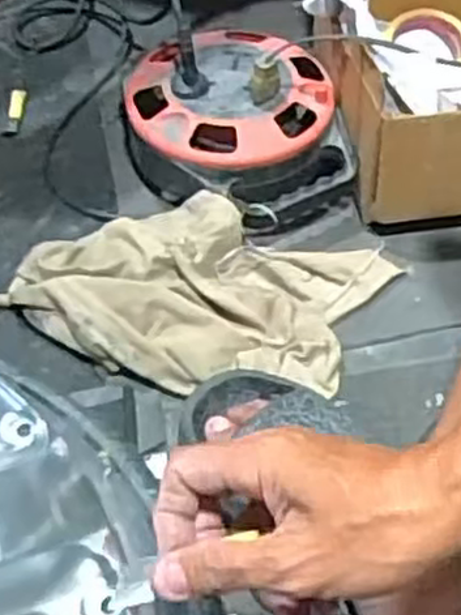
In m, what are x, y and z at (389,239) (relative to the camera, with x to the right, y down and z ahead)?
(0.156, -0.066, 0.869)

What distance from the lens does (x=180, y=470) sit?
0.421m

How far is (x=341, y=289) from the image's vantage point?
0.826 meters

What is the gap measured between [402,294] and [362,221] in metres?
0.099

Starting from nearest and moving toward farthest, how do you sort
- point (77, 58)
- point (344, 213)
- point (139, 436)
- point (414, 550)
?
point (414, 550)
point (139, 436)
point (344, 213)
point (77, 58)

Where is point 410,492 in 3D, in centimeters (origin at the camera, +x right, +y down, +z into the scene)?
(7.4, 7.5, 37.1)

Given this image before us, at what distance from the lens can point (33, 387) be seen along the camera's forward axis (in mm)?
585

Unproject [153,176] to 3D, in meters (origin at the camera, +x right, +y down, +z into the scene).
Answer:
(-0.075, -0.129, 0.891)

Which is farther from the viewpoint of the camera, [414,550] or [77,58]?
[77,58]

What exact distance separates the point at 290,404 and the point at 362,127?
28.3cm

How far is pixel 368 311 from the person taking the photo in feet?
2.681

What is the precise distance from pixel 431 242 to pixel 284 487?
20.82 inches

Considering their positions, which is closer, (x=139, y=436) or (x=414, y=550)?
(x=414, y=550)

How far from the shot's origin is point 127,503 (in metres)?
0.526

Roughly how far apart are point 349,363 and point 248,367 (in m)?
0.093

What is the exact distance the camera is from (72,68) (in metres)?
1.058

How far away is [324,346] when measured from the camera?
76.8 centimetres

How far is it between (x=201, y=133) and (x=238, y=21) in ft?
1.132

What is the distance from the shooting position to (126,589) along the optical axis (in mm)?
415

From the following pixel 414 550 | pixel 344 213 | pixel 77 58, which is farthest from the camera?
pixel 77 58

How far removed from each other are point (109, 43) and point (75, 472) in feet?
2.292

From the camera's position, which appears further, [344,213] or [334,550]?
[344,213]

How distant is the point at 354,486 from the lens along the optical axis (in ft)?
1.243
